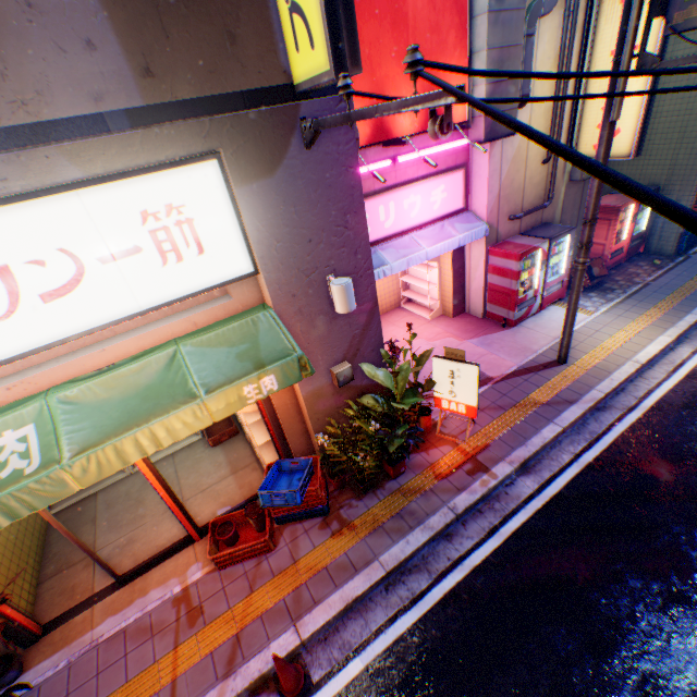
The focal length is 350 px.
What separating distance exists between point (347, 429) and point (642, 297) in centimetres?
927

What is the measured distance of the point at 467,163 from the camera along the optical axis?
830 centimetres

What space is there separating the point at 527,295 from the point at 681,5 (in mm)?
5756

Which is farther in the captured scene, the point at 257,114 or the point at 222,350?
the point at 222,350

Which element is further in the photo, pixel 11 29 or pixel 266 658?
pixel 266 658

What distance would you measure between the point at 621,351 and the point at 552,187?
178 inches

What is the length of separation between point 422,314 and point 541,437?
5286 mm

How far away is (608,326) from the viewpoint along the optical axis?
8.79 meters

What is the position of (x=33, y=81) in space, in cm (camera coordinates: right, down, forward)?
(-245, -208, 271)

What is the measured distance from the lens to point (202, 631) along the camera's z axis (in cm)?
475

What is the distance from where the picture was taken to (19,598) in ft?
17.1

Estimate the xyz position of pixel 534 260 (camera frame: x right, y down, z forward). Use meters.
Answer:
(4.81, -2.27, 9.03)

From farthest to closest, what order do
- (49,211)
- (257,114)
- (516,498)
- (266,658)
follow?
(516,498), (266,658), (257,114), (49,211)

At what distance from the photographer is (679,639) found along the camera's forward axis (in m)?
4.04

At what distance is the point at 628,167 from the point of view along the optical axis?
11.2 metres

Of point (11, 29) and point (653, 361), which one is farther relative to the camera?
point (653, 361)

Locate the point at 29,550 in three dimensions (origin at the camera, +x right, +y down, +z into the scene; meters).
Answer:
(-5.40, 3.42, 5.90)

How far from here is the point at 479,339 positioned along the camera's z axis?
927 centimetres

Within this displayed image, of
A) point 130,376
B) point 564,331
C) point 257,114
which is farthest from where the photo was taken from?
point 564,331

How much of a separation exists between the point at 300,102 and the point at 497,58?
500 cm

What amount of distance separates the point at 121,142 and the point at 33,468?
3130 mm

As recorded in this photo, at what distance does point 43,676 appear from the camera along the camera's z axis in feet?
15.2

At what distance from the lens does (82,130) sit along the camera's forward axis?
2.96 m
